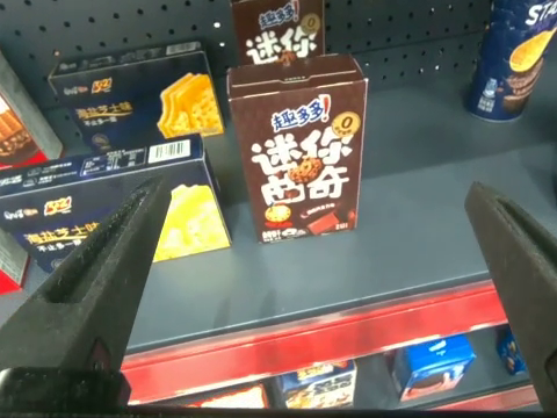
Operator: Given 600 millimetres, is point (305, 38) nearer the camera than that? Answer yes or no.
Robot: Yes.
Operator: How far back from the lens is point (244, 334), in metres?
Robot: 0.30 metres.
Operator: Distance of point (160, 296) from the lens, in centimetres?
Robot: 33 centimetres.
